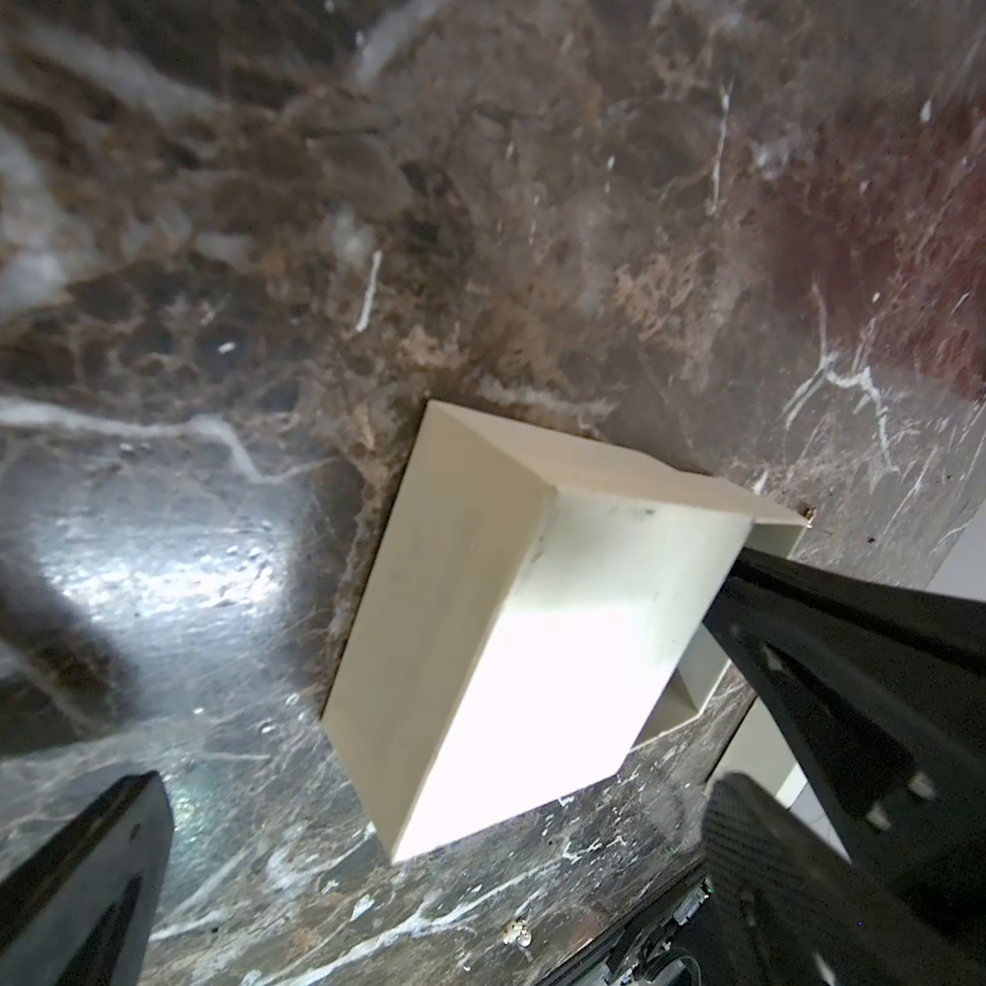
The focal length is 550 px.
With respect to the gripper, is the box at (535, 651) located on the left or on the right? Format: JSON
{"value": "right"}
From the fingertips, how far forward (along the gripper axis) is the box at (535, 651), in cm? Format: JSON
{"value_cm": 1.6}
